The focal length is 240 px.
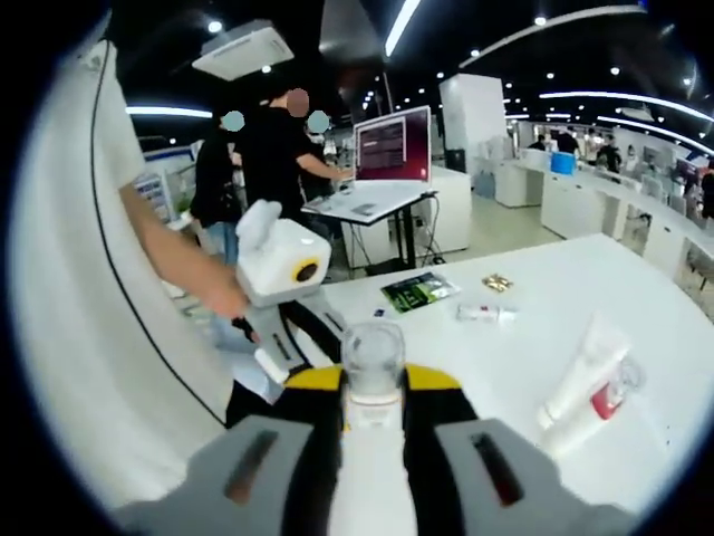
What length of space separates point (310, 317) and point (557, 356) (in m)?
0.403

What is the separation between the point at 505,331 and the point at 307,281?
1.220 feet

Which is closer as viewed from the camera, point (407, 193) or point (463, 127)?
point (407, 193)

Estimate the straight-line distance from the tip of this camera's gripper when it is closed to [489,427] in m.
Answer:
0.081

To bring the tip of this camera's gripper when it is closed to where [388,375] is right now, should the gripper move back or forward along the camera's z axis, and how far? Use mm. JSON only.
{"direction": "back", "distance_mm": 31}

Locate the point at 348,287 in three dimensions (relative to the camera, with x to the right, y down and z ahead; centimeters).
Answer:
(-6.2, 6.6, 59.0)

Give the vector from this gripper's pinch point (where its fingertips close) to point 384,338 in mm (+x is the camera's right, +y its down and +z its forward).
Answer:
(-6, -19, -23)

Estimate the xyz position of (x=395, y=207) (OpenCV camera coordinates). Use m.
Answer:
(0.054, -0.132, 0.553)

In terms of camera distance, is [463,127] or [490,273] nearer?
[490,273]

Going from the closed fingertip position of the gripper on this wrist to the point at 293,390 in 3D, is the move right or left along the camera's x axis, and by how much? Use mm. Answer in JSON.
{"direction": "left", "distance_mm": 42}

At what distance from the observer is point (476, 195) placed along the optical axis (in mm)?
4080

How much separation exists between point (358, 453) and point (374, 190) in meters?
0.667

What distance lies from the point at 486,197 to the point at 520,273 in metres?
3.966

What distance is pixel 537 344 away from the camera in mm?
327

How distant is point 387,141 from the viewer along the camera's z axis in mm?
688

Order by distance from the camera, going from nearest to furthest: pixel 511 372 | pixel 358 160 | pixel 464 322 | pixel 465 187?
1. pixel 511 372
2. pixel 464 322
3. pixel 358 160
4. pixel 465 187

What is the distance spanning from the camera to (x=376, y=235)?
197.3 centimetres

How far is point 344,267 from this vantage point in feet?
6.866

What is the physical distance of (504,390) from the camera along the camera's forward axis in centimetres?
27.2

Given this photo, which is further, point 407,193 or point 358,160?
point 358,160

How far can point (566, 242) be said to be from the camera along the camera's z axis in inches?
24.49

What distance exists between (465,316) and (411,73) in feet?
16.915

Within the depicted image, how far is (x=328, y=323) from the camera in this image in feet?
0.721

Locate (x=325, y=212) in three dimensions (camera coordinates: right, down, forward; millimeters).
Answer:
(-133, -136, 632)

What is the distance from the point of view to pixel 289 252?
0.168m

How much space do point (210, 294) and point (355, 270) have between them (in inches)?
74.38

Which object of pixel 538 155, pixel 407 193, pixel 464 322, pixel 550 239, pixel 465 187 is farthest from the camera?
pixel 538 155
